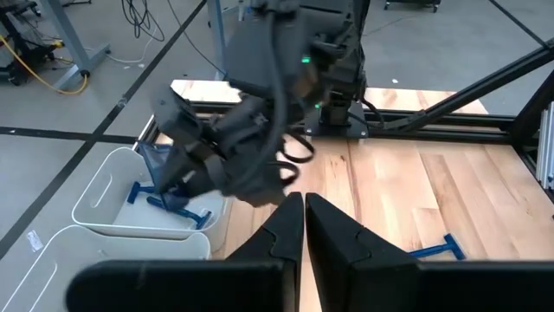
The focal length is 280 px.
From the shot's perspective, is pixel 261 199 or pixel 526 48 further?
pixel 526 48

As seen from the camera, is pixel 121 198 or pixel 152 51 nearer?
pixel 121 198

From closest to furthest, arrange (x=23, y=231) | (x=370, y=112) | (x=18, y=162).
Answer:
(x=370, y=112) < (x=23, y=231) < (x=18, y=162)

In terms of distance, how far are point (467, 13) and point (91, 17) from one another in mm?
4298

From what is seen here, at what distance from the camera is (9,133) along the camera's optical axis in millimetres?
1793

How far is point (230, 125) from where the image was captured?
279mm

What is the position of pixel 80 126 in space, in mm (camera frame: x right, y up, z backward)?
(-1329, 217, -1851)

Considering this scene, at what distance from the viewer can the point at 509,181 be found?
49.8 centimetres

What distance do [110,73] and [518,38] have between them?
12.769ft

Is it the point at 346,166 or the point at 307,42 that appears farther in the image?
the point at 346,166

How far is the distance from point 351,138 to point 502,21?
3.771m

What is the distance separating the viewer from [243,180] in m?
0.266

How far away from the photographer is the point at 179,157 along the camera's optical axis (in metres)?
0.281

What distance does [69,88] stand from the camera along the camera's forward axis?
215.2 cm

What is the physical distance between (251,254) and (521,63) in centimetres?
58.2

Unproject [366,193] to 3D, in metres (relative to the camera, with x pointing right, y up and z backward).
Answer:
(0.149, -0.060, -0.479)

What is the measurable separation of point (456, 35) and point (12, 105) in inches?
155.35

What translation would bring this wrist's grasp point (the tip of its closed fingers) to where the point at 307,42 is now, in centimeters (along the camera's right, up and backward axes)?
(1.1, 10.6, -9.9)

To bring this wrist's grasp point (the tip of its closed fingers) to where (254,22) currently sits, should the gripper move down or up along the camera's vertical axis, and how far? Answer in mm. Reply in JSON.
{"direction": "up", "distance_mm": 122}

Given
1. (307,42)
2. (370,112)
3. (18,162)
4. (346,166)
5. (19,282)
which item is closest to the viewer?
(307,42)

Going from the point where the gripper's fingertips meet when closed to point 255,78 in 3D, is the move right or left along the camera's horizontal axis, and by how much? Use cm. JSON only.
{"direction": "left", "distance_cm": 2.7}

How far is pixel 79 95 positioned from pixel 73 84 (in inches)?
7.51

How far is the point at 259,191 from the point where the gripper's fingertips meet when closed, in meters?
0.157

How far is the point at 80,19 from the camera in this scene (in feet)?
9.910

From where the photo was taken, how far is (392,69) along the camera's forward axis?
2.370 meters

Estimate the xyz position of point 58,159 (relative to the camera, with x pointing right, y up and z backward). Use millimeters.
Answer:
(-1306, -8, -1639)

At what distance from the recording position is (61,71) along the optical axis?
2.295m
